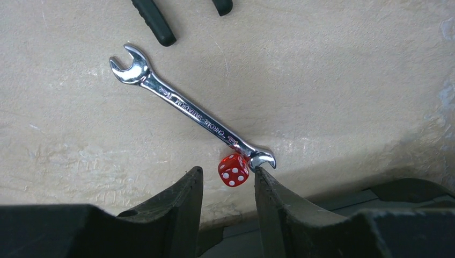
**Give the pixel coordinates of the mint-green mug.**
not in frame

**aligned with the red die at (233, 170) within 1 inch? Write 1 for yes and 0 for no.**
1

